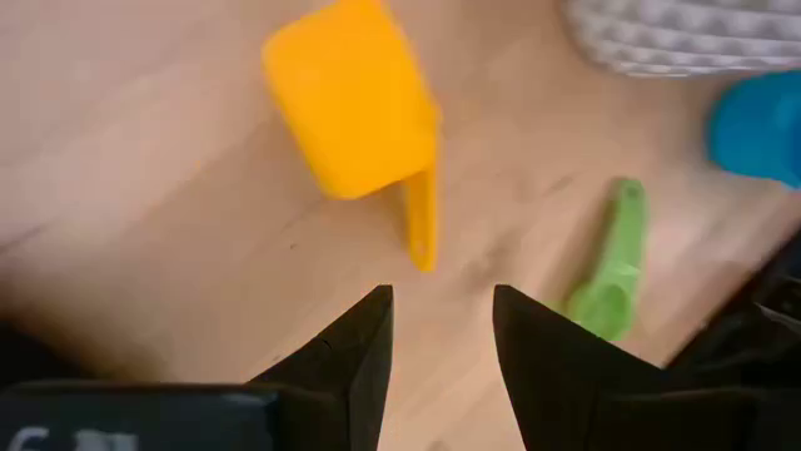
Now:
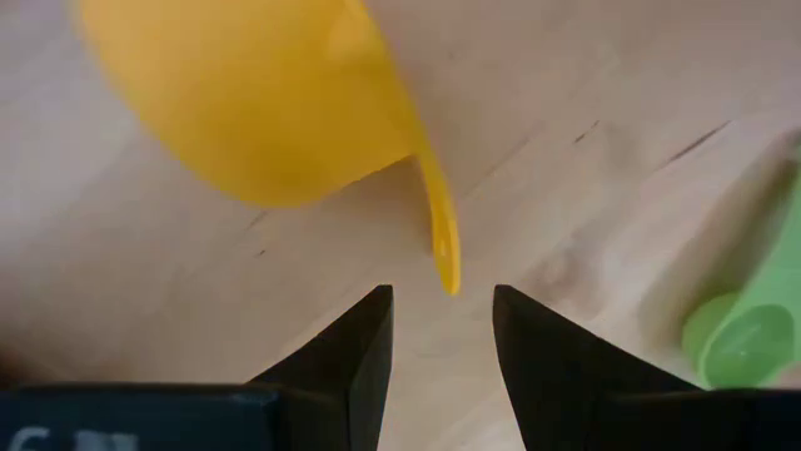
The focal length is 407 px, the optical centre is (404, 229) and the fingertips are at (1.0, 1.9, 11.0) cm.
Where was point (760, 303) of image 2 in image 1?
[607, 283]
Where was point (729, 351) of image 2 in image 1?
[593, 320]
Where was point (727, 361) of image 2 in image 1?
[593, 327]
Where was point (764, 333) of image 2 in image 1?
[611, 307]
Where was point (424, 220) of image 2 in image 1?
[398, 228]
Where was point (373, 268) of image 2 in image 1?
[363, 263]
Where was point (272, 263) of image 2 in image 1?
[296, 257]
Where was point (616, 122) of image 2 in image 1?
[517, 164]
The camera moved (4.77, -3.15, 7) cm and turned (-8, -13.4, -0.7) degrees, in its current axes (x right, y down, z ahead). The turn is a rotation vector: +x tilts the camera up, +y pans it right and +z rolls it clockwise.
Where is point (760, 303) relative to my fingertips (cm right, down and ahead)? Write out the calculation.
Match in image 1: (607, 283)
Lens distortion: small
Without the rotation = (607, 283) rotated by (8, 13.4, 0.7) degrees = (741, 233)
Shift in y = 233 - 303 = -70 px
Pixels from centre = 233 - 229 = 4 px
Depth = (focal length * move down - pixels from centre * move ahead) / shift = (407 * (-3.15) - 4 * 7) / (-70) = (-1282.05 - 28) / (-70) = -1310.05 / (-70) = 18.7 cm
Right of the camera ≈ 16.6 cm
Down from the camera ≈ 3.4 cm
From the fingertips = (right, down, depth) - fingertips = (16.6, 3.4, 18.7) - (1.0, 1.9, 11.0) = (15.6, 1.5, 7.7) cm
If I closed now, would that point be between the fingertips? no
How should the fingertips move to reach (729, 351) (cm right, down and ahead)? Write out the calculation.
Match in image 1: (593, 320)
Lens distortion: small
Without the rotation = (593, 320) rotated by (8, 13.4, 0.7) degrees = (718, 274)
Shift in y = 274 - 351 = -77 px
Pixels from centre = 274 - 229 = 45 px
Depth = (focal length * move down - pixels from centre * move ahead) / shift = (407 * (-3.15) - 45 * 7) / (-77) = (-1282.05 - 315) / (-77) = -1597.05 / (-77) = 20.7 cm
Right of the camera ≈ 16.8 cm
Down from the camera ≈ 6.3 cm
From the fingertips = (right, down, depth) - fingertips = (16.8, 6.3, 20.7) - (1.0, 1.9, 11.0) = (15.8, 4.4, 9.7) cm
If I closed now, would that point be between the fingertips? no
